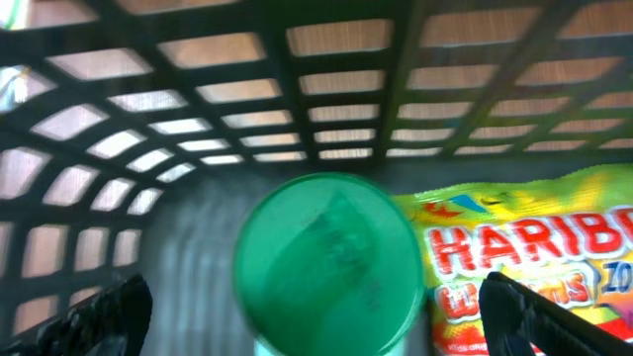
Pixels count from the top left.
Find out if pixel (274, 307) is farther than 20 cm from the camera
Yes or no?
no

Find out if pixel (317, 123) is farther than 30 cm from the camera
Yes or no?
no

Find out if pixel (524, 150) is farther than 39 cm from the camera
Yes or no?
no

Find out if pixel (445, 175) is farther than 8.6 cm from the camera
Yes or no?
yes

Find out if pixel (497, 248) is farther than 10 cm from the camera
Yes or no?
yes

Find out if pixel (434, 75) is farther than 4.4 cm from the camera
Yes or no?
yes

